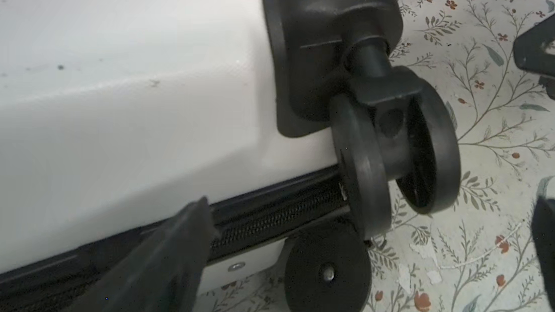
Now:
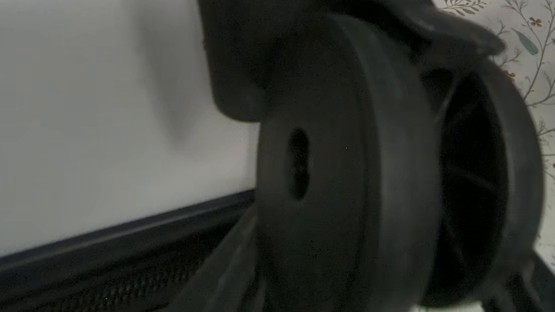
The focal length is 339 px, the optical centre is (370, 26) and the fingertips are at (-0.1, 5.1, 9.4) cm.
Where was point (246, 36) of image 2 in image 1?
[295, 92]
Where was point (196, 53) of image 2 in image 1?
[273, 104]
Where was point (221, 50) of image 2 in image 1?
[283, 101]
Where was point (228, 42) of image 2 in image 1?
[287, 96]
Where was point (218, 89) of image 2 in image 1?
[279, 123]
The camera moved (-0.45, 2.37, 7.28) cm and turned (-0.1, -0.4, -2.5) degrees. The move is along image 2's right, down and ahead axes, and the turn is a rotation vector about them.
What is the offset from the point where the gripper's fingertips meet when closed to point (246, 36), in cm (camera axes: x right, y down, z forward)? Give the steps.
In image 1: (295, 92)
Lens distortion: small, but non-square pixels can throw off triangulation
Depth by eye ≈ 8.3 cm
Right of the camera = (x − centre x) × depth ÷ focal length = (246 − 370) × 8.3 ÷ 339 = -3.0 cm
Down from the camera = (y − centre y) × depth ÷ focal length = (36 − 26) × 8.3 ÷ 339 = 0.2 cm
From the fingertips = (right, down, depth) − fingertips = (-3.0, 0.2, 8.3) − (-0.1, 5.1, 9.4) = (-2.9, -4.9, -1.1) cm
Between the fingers? no
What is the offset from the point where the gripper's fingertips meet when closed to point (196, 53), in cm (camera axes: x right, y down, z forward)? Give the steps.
In image 1: (273, 104)
Lens distortion: small
With the camera's turn undone = (273, 104) rotated by (0.1, 0.4, 2.5) degrees = (272, 99)
Shift in x = 272 − 196 = 76 px
Pixels from centre = 272 − 370 = -98 px
Depth = (focal length × move right − pixels from centre × move ahead) ÷ shift = (339 × (-0.45) − (-98) × 7.28) ÷ 76 = (-152.55 − (-713.44)) ÷ 76 = 560.89 ÷ 76 = 7.4 cm
Right of the camera = (x − centre x) × depth ÷ focal length = (196 − 370) × 7.4 ÷ 339 = -3.8 cm
Down from the camera = (y − centre y) × depth ÷ focal length = (53 − 26) × 7.4 ÷ 339 = 0.6 cm
From the fingertips = (right, down, depth) − fingertips = (-3.8, 0.6, 7.4) − (-0.1, 5.1, 9.4) = (-3.7, -4.5, -2.0) cm
Between the fingers? no
